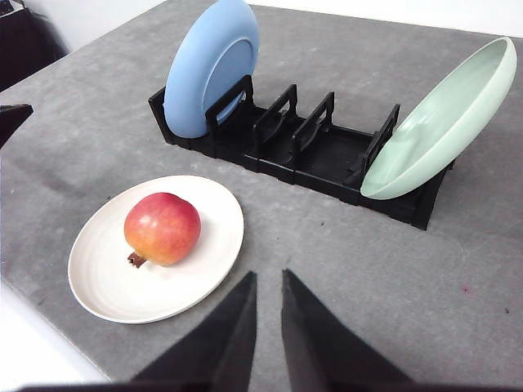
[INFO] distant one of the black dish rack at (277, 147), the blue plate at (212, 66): black dish rack
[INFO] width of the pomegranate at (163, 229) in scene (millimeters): 80
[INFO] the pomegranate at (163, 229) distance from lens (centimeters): 37.6
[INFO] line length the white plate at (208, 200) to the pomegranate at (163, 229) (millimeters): 105
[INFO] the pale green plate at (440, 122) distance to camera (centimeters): 43.0
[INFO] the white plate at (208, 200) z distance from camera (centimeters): 47.2
